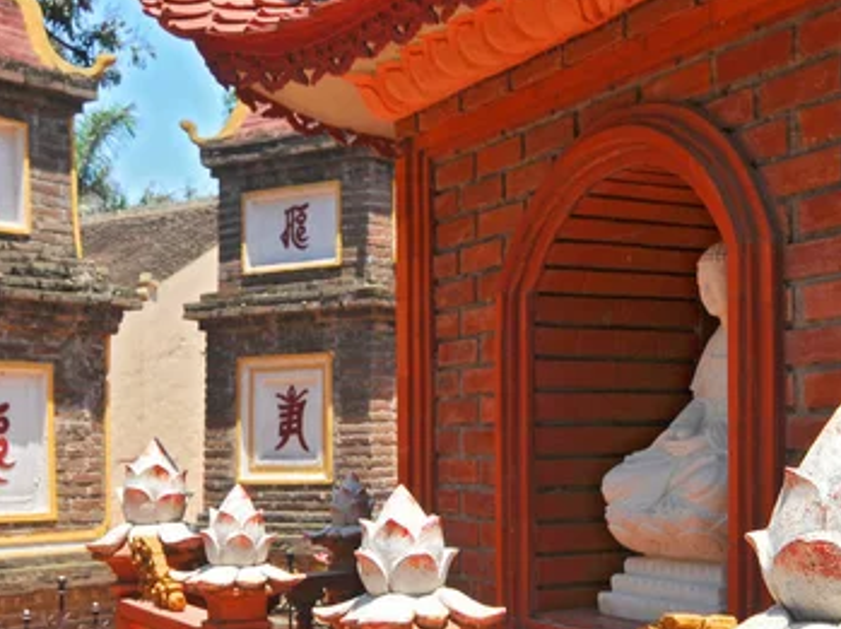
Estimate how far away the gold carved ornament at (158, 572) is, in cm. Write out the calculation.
Edge pixels: (146, 534), (168, 611)
True span ≈ 34.4 cm
Span in pixels = sqrt((168 - 146)^2 + (611 - 534)^2) = 80 px
Focal length ≈ 1240 px
Depth = focal length * true span / span in pixels = 1240 * 34.4 / 80 = 533.2 cm
